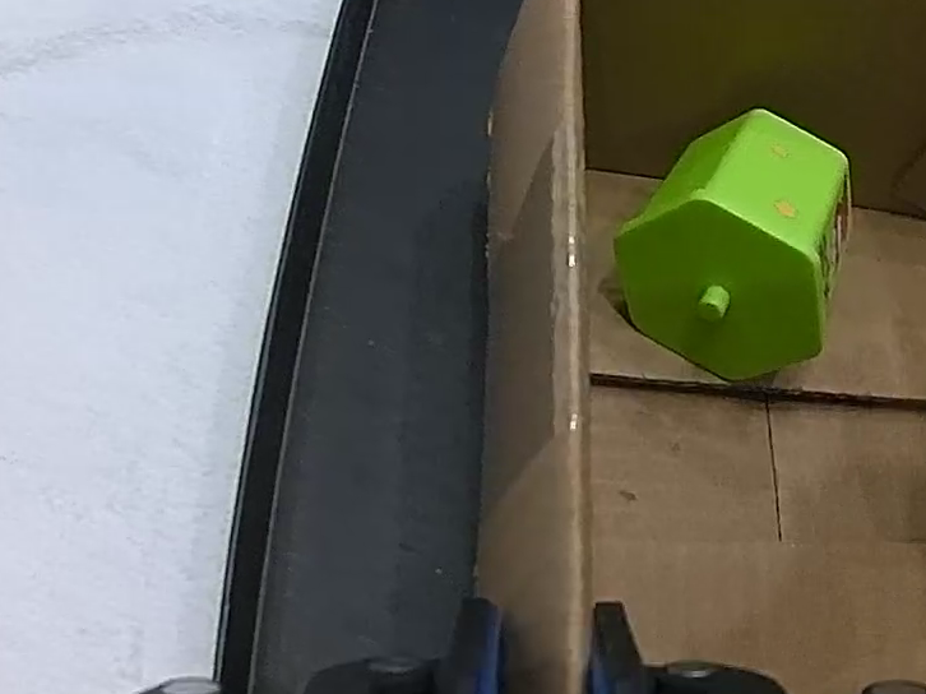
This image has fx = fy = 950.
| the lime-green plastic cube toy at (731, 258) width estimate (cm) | 5 |
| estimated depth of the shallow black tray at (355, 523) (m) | 0.22 |
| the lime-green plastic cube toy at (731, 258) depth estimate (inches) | 8 |
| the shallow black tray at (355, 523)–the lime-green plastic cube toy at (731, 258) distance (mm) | 107 |
